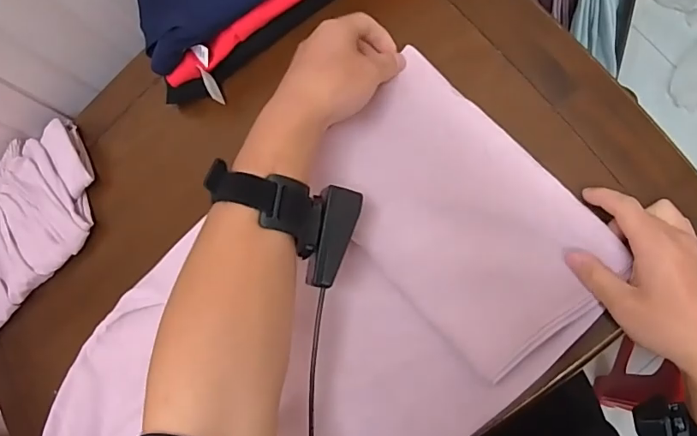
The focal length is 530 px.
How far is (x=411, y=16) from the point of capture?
0.468 metres

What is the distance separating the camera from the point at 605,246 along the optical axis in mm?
343

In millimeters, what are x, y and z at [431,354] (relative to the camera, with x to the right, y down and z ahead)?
(59, 100, 376)

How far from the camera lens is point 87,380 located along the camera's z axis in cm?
47.7

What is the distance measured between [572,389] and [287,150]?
17.05 inches

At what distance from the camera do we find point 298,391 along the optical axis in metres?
0.403

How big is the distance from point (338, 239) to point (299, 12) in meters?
0.245

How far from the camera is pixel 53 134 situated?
1.794ft

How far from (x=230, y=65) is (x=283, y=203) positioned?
23.5cm

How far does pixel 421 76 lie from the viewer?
420 mm

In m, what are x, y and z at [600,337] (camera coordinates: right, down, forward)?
(0.181, 0.089, 0.348)

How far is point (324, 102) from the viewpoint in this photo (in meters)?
0.341

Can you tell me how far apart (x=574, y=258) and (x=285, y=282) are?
20.1cm

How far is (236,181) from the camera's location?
32.1 cm

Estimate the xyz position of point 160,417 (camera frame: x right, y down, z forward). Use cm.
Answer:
(-10.7, 10.9, 26.6)

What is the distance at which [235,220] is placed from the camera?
307 millimetres
